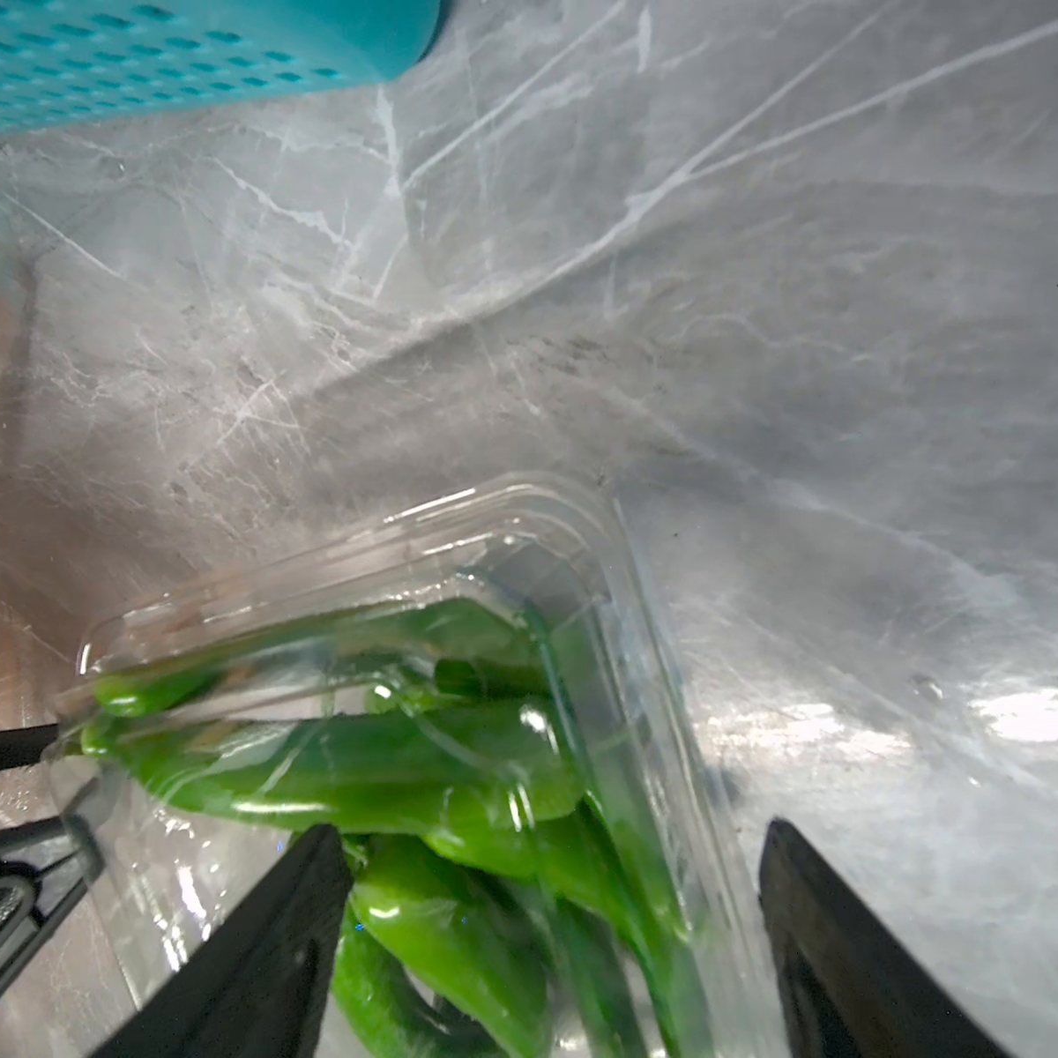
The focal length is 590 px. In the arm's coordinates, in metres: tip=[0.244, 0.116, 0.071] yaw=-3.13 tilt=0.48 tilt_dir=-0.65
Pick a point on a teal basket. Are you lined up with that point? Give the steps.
Teal basket: at (11, 68)
Going straight down, the gripper lands at: (643, 697)
Gap right in the image ~ -0.131 m
Gap up in the image ~ 0.133 m
Image right, in the arm's axes = (cos(yaw), sin(yaw)) = (cos(-3.13), sin(-3.13)) = (-1.000, -0.012)
Image up, in the arm's axes = (-sin(yaw), cos(yaw)) = (0.012, -1.000)
Move = gap right * image right + gap up * image up = -0.131 * (-1.000, -0.012) + 0.133 * (0.012, -1.000) = (0.133, -0.131) m
New position = tip + move = (0.244, 0.116) + (0.133, -0.131) = (0.377, -0.015) m
Distance to move = sqrt(0.133**2 + (-0.131)**2) = 0.187 m
Lined up (within 0.02 m)? 0.187 >= 0.02, so no
